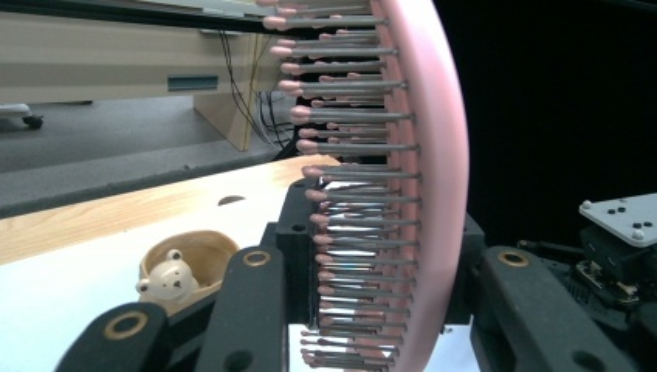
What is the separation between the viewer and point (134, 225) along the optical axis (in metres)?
0.410

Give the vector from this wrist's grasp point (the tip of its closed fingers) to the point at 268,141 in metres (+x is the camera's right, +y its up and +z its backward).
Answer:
(-0.348, 0.258, -1.785)

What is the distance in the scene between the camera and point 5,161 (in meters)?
1.295

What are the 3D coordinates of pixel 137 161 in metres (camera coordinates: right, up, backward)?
(-0.855, 0.109, -1.492)

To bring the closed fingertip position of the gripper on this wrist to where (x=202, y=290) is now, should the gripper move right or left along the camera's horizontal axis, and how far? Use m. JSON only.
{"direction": "left", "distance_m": 0.104}

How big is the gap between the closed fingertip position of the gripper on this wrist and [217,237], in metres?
0.220

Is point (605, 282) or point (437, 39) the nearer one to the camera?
point (437, 39)

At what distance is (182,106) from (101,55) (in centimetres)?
90.4

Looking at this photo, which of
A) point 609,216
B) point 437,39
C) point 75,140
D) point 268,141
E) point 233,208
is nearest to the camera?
point 437,39

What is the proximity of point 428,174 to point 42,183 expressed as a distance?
1616 millimetres

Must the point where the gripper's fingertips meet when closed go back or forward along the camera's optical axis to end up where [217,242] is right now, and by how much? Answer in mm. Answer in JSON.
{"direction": "forward", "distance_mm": 188}

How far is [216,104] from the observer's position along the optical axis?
184.9 centimetres

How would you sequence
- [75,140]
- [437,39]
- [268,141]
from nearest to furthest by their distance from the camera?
[437,39] → [75,140] → [268,141]

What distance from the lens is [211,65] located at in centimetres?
144.4

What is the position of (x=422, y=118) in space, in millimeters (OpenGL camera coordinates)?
(18, 13, -65)

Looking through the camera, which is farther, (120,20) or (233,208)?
(120,20)

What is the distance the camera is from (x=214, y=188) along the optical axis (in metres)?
0.509

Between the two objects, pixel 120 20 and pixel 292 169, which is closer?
pixel 292 169

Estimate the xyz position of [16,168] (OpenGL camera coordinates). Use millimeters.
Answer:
(-1201, 70, -1283)

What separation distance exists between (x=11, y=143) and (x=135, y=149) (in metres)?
0.452

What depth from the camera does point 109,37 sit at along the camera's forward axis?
3.770 ft

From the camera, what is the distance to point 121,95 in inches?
49.79

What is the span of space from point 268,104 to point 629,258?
1.761 m

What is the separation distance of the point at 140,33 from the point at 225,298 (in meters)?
1.437

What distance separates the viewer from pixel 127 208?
0.433m

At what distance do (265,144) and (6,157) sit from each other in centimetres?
108.9

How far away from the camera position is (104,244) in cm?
35.7
